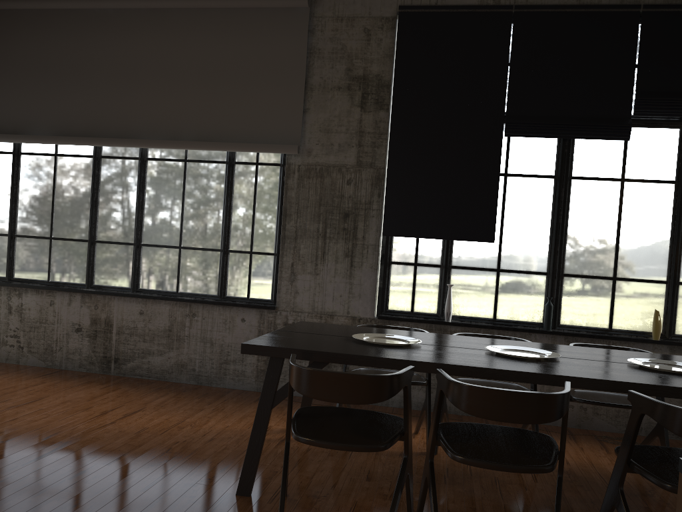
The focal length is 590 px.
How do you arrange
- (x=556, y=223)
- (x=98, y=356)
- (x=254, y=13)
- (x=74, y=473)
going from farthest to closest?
1. (x=98, y=356)
2. (x=254, y=13)
3. (x=556, y=223)
4. (x=74, y=473)

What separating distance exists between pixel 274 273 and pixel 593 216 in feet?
11.6

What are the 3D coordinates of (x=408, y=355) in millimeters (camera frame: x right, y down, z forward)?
(443, 527, 3865)

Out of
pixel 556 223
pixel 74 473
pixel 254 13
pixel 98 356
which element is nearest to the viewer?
pixel 74 473

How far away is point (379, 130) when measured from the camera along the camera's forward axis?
21.4 ft

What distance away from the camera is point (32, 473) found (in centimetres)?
400

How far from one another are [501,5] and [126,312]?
5.47 metres

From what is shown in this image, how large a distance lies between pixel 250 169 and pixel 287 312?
1732 millimetres

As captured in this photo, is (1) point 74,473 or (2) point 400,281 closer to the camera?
(1) point 74,473

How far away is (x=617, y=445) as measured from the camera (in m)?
5.70

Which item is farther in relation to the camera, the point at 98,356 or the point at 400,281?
the point at 98,356

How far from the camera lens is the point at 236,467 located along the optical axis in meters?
4.38

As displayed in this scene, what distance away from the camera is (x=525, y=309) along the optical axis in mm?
6379

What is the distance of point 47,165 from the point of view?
7.36 m

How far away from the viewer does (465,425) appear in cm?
374

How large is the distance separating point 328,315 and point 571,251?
2.71 meters

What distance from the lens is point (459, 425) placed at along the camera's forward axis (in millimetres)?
3746

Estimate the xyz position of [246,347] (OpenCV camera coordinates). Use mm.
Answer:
(-618, 476, 3873)

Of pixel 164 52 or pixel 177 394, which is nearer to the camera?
pixel 177 394

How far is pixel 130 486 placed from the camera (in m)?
3.91

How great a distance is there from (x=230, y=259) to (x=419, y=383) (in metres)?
2.99

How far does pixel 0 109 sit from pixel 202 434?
16.6ft

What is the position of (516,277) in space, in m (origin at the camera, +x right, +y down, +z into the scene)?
(1.90, 0.03, 6.39)
